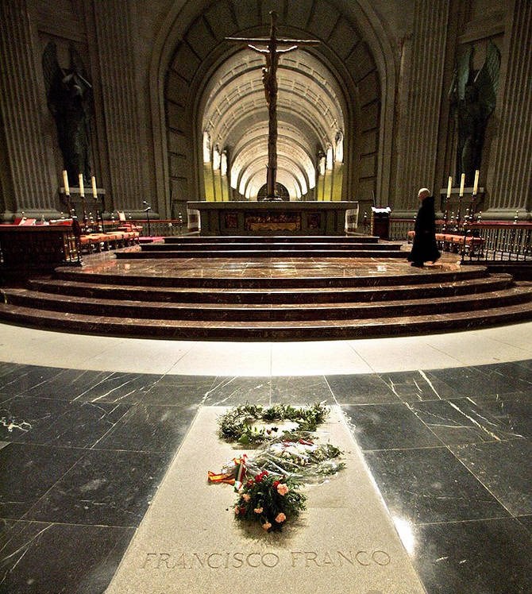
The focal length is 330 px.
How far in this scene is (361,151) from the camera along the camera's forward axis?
52.5ft

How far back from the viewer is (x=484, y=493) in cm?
176

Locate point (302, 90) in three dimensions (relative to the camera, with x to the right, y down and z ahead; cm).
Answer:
(235, -1345, 2155)

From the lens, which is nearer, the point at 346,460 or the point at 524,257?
the point at 346,460

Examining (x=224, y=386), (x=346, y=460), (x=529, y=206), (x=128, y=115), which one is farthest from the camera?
(x=128, y=115)

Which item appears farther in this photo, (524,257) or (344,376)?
(524,257)

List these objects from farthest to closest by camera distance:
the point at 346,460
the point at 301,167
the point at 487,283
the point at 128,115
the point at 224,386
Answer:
the point at 301,167, the point at 128,115, the point at 487,283, the point at 224,386, the point at 346,460

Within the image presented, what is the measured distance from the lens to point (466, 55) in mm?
12047

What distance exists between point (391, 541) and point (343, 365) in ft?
6.66

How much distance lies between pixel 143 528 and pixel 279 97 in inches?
1083

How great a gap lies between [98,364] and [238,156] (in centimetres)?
3222

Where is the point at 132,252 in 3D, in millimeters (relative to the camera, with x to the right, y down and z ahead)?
(-3279, -1100, 8125)

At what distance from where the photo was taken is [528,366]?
3.41 meters

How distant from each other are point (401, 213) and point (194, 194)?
973 cm

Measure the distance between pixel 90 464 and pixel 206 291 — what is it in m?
3.25

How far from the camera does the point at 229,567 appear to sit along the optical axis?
136 cm

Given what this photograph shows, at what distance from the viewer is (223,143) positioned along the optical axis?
26.2m

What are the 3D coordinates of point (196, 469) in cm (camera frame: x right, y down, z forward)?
(-41, 102, 195)

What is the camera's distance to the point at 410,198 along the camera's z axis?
536 inches

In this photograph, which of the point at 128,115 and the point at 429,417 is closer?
the point at 429,417

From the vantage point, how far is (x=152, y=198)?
14531 mm

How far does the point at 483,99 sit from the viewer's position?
38.7 feet

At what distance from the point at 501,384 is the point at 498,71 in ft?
43.5
